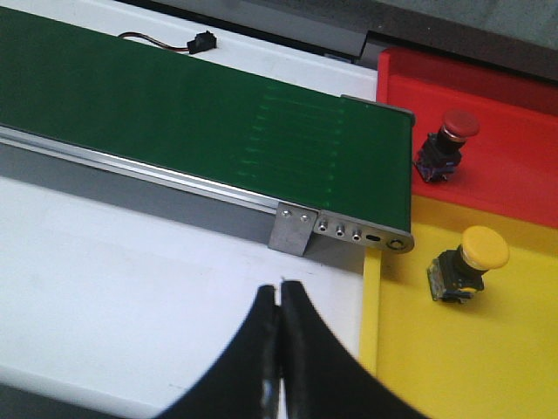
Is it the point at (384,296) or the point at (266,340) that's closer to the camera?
point at (266,340)
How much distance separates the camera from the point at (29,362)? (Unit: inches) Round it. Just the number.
12
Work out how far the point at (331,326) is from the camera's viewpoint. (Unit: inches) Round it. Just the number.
14
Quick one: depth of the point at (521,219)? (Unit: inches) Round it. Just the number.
16
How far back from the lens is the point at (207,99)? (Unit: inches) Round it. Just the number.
16
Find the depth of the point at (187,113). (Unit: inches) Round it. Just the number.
15
